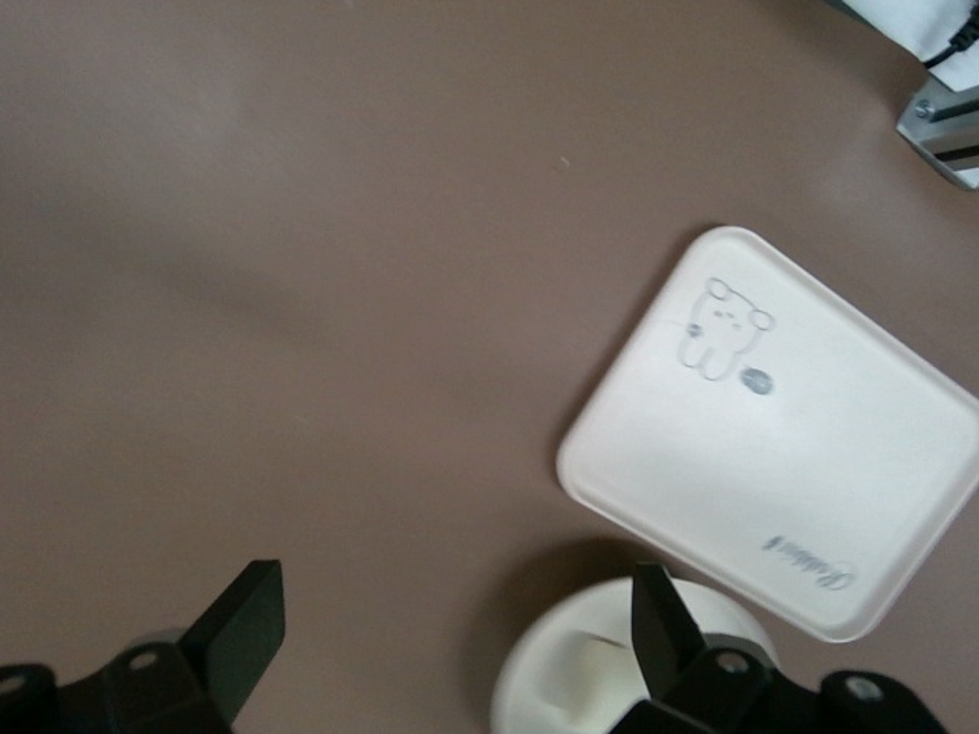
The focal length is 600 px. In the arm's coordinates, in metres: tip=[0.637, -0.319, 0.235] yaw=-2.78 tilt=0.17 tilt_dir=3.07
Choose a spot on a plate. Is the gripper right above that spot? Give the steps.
Plate: at (536, 688)
Going straight down, the gripper lands at: (424, 409)
Offset right in the image ≈ 0.076 m
Offset up in the image ≈ -0.220 m
Image right, in the arm's axes = (cos(yaw), sin(yaw)) = (cos(-2.78), sin(-2.78)) = (-0.935, -0.354)
Image up, in the arm's axes = (-sin(yaw), cos(yaw)) = (0.354, -0.935)
Move = offset right * image right + offset up * image up = 0.076 * (-0.935, -0.354) + (-0.220) * (0.354, -0.935) = (-0.149, 0.179) m
Target = tip + move = (0.637, -0.319) + (-0.149, 0.179) = (0.488, -0.140) m
Distance to move = sqrt((-0.149)^2 + 0.179^2) = 0.233 m
Lined up (within 0.02 m)? 0.233 >= 0.02, so no
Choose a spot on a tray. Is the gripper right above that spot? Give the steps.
Tray: at (780, 444)
Going straight down, the gripper lands at: (424, 409)
Offset right in the image ≈ 0.267 m
Offset up in the image ≈ -0.040 m
Image right, in the arm's axes = (cos(yaw), sin(yaw)) = (cos(-2.78), sin(-2.78)) = (-0.935, -0.354)
Image up, in the arm's axes = (-sin(yaw), cos(yaw)) = (0.354, -0.935)
Move = offset right * image right + offset up * image up = 0.267 * (-0.935, -0.354) + (-0.040) * (0.354, -0.935) = (-0.264, -0.057) m
Target = tip + move = (0.637, -0.319) + (-0.264, -0.057) = (0.373, -0.376) m
Distance to move = sqrt((-0.264)^2 + (-0.057)^2) = 0.270 m
Lined up (within 0.02 m)? 0.270 >= 0.02, so no
